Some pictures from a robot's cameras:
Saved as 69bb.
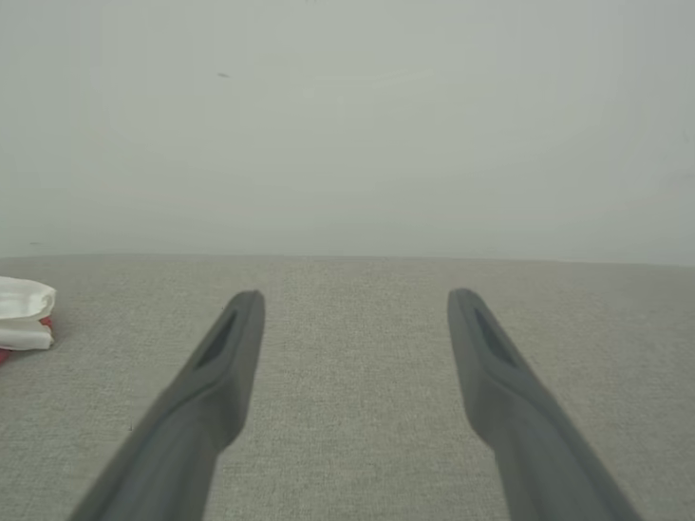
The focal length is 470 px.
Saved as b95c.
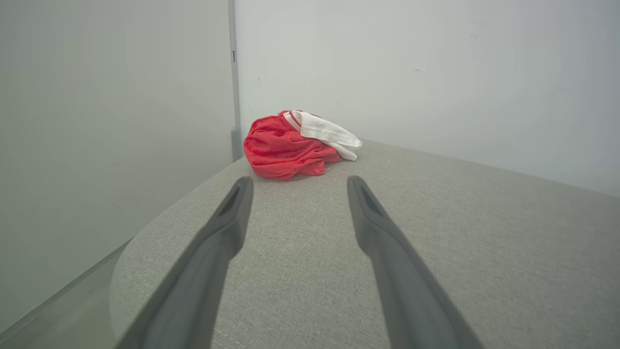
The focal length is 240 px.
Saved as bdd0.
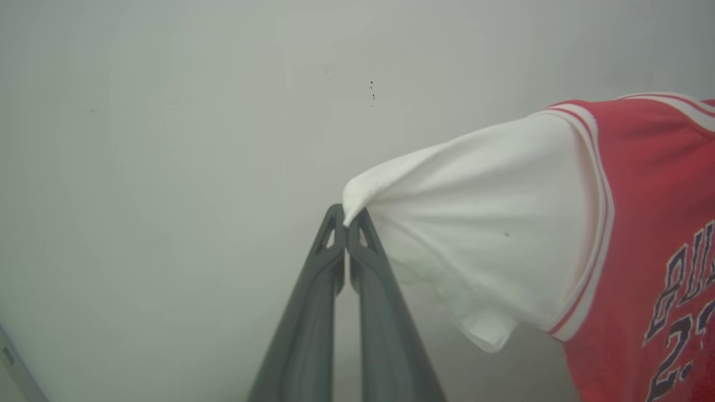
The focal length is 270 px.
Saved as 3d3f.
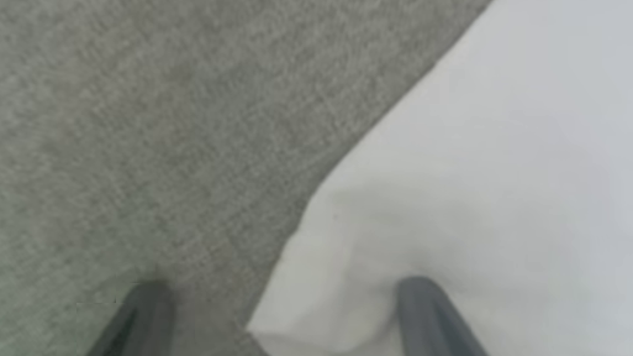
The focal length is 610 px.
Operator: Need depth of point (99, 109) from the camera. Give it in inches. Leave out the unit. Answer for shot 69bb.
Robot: 22.3
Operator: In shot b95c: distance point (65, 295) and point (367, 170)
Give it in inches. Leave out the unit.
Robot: 28.5
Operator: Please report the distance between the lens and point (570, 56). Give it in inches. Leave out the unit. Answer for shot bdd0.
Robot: 22.5
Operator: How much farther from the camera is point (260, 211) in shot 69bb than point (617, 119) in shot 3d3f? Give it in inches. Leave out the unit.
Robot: 20.7
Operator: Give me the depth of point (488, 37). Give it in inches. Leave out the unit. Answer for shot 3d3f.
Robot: 4.0
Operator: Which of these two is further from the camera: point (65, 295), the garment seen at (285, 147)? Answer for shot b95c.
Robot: point (65, 295)
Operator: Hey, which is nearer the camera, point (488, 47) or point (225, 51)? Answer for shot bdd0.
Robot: point (225, 51)
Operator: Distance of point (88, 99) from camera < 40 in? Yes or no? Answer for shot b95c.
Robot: yes
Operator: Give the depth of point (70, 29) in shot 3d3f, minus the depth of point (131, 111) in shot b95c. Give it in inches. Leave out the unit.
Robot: -18.0
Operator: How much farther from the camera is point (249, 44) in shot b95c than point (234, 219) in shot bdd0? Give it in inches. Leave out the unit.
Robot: 11.6
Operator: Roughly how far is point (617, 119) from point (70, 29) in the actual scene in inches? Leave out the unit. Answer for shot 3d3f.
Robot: 3.5
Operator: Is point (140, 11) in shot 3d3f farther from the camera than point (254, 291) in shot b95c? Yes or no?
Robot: no
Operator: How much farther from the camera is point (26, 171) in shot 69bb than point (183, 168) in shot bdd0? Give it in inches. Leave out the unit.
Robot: 5.1
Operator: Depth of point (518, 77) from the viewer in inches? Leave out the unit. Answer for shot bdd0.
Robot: 22.7
